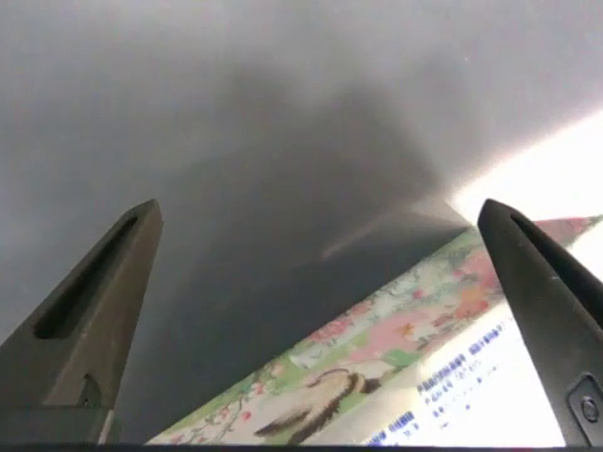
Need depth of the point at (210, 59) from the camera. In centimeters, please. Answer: I'd estimate 14.8 centimeters.
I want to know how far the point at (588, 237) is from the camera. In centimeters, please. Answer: Its depth is about 12.8 centimeters.
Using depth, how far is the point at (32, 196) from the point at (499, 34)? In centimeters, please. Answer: That's roughly 20.1 centimeters.
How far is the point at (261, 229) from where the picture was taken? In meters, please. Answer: Maybe 0.157 meters.
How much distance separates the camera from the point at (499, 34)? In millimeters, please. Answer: I'd say 188 millimeters.
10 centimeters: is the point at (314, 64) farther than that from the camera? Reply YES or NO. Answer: YES
